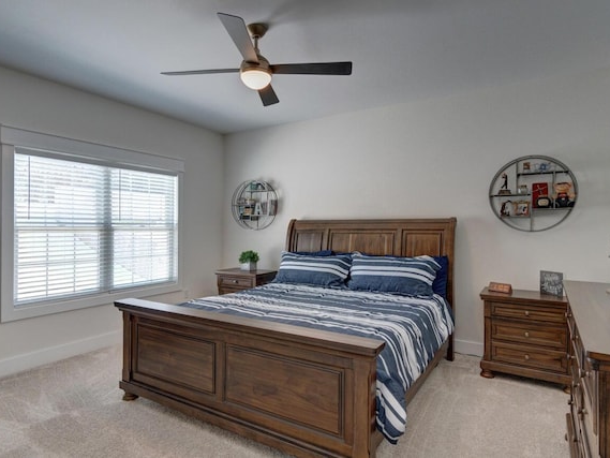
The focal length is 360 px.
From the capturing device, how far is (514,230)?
3358 millimetres

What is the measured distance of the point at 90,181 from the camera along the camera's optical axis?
382 cm

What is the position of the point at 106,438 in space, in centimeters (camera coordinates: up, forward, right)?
(-127, 222, -120)

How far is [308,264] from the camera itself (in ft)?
12.5

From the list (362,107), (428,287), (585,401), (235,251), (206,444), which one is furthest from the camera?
(235,251)

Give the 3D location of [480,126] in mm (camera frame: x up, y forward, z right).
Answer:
(1014, 3515, 1734)

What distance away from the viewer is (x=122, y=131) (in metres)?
4.07

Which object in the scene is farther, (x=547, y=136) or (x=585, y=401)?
(x=547, y=136)

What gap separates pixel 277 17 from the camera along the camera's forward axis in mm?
2365

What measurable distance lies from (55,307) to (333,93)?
11.2 feet

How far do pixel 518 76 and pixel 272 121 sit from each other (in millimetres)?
2771

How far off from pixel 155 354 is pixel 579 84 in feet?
13.4

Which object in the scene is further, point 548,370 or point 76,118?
point 76,118

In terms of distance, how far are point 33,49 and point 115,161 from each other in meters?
1.33

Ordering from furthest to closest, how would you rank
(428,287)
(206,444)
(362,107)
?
1. (362,107)
2. (428,287)
3. (206,444)

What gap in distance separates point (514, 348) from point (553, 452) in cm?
103

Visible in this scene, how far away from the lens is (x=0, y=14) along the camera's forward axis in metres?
2.37

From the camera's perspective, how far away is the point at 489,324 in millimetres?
3071

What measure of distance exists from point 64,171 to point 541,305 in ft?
14.7

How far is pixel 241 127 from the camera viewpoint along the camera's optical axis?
4957 mm

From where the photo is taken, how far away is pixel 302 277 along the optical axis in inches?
148

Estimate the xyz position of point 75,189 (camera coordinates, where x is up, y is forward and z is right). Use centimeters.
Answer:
(40, 370, -231)

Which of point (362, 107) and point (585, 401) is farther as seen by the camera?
point (362, 107)
